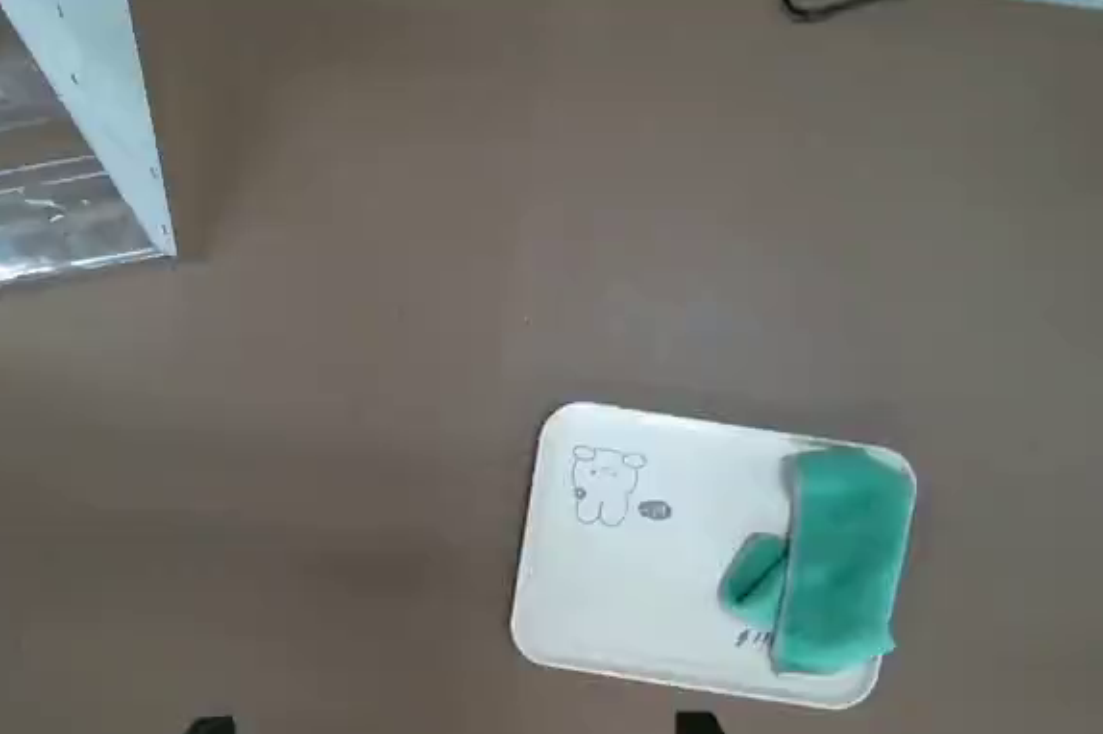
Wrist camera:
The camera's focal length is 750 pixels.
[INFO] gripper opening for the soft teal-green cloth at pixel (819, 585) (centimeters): 12
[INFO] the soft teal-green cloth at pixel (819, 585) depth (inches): 23
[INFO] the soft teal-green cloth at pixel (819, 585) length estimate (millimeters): 182
